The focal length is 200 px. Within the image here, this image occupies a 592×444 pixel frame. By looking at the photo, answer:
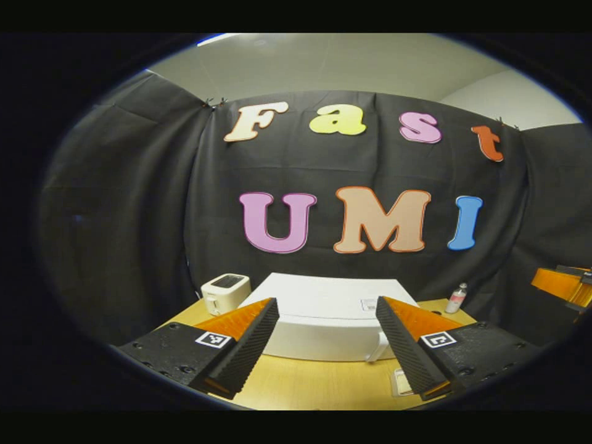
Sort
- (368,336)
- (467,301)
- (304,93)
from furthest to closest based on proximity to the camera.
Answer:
(304,93) > (467,301) > (368,336)

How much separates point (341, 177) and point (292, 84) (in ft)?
2.48

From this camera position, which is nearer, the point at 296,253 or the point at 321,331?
the point at 321,331

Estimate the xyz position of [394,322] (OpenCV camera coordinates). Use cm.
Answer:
(5.5, 6.8, 9.1)

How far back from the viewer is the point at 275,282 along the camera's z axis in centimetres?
55.0

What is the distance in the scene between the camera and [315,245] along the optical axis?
27.71 inches

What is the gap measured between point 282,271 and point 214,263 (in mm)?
318

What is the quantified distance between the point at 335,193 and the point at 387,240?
10.85 inches

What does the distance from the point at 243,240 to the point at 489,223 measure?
1002mm

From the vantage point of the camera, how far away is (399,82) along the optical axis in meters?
0.67

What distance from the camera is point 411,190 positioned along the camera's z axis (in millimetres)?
635

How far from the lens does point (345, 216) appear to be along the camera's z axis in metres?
0.68

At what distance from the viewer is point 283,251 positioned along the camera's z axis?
729 millimetres

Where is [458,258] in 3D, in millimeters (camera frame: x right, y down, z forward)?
(636, 167, 572)

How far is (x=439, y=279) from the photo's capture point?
596mm

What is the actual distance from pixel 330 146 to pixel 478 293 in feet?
3.04

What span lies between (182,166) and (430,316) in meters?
0.96

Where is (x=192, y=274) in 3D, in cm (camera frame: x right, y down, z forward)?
(-50.4, 27.5, 81.6)

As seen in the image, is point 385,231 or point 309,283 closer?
point 309,283

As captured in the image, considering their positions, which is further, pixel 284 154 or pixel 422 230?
pixel 284 154

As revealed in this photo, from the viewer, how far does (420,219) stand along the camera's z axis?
62.6 centimetres

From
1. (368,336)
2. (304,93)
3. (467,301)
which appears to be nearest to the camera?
(368,336)

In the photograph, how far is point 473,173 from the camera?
50.9 cm
